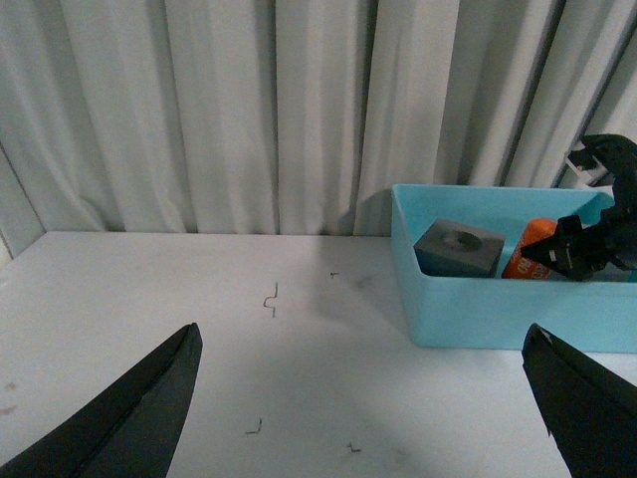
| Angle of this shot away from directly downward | 59 deg |
